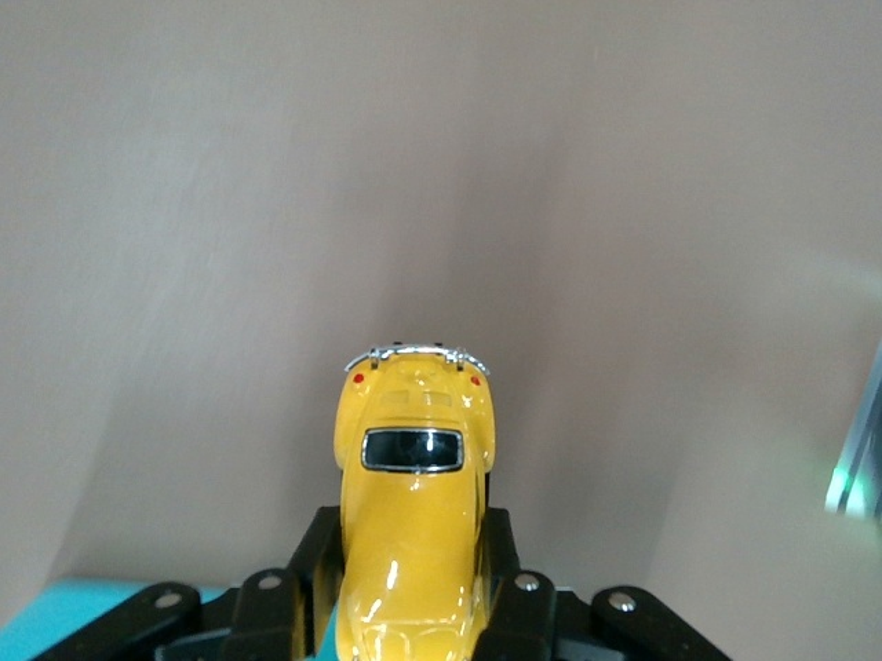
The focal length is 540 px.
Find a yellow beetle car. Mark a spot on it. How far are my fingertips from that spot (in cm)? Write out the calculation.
Where the fingertips would meet: at (411, 538), depth ≈ 16.4 cm
Yellow beetle car: at (415, 434), depth ≈ 13.8 cm
Forward = object depth − fingertip depth = 13.8 − 16.4 = -2.6 cm
Right of the fingertips ≈ 0.3 cm
Down from the fingertips ≈ -3.7 cm
Straight-line distance = √(forward² + right² + down²) = √((-2.6)² + 0.3² + (-3.7)²) = 4.5 cm
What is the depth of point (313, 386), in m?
0.282
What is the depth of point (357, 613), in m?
0.133
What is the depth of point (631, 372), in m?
0.328
